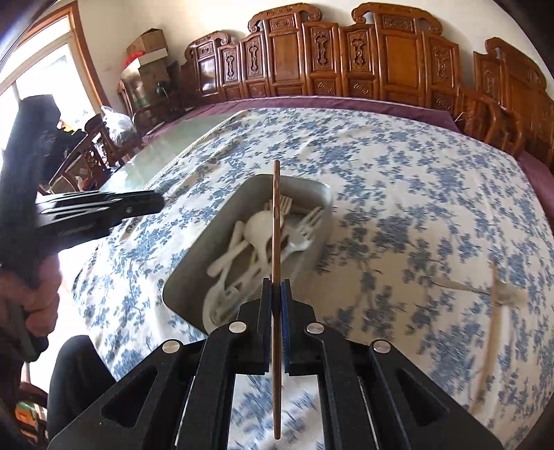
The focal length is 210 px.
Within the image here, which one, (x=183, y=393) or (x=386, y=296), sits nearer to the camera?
(x=183, y=393)

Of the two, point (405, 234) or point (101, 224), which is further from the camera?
point (405, 234)

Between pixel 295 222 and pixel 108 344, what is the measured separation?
0.335m

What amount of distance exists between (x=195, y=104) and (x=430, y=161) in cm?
190.3

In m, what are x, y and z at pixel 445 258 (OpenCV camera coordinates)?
(0.214, 0.031, 0.204)

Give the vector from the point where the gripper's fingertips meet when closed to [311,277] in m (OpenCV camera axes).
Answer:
(0.039, 0.013, 0.104)

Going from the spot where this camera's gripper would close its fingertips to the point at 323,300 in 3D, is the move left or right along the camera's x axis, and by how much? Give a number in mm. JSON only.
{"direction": "right", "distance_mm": 49}

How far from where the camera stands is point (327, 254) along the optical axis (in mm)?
249

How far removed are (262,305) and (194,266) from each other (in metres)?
0.159

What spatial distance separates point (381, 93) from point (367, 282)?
3.856 feet

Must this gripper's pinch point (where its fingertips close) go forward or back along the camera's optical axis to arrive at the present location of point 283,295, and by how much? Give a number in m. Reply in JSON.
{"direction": "back", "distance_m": 0.024}

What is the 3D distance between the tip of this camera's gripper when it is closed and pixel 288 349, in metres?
0.058

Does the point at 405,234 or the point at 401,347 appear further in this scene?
the point at 405,234

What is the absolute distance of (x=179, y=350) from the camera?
6.5 centimetres

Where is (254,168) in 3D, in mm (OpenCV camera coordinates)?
(-42, -127, 403)

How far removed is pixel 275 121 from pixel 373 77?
0.819 meters

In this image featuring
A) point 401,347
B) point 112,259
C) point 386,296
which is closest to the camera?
point 401,347

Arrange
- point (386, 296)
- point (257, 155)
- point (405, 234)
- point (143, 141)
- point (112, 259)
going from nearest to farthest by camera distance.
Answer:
point (386, 296)
point (405, 234)
point (112, 259)
point (257, 155)
point (143, 141)

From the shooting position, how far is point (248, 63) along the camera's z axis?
1140mm

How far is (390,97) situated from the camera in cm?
87.7

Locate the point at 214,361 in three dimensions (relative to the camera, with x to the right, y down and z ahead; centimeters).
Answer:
(-2.0, 4.3, 6.0)

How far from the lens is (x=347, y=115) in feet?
1.692

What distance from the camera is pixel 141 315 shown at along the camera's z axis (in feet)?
0.777

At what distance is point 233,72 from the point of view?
1.228 m

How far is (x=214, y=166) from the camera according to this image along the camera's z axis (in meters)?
0.444

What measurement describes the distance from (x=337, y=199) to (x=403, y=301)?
0.573 ft

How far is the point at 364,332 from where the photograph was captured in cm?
18.1
